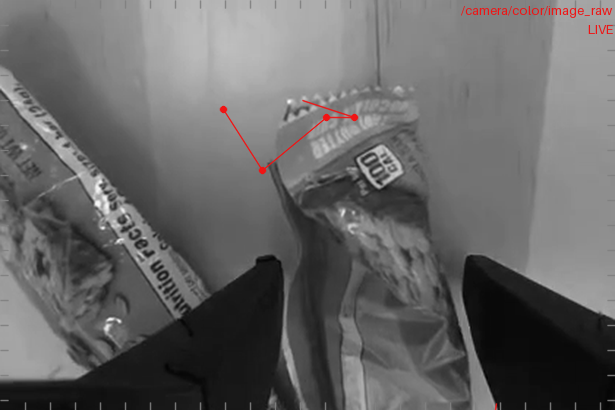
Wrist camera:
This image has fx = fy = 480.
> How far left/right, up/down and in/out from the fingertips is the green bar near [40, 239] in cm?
7.2 centimeters left, then 1.4 centimeters up, then 0.6 centimeters back
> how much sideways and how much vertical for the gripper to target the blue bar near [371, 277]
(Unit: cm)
0.4 centimeters left, then 1.0 centimeters up
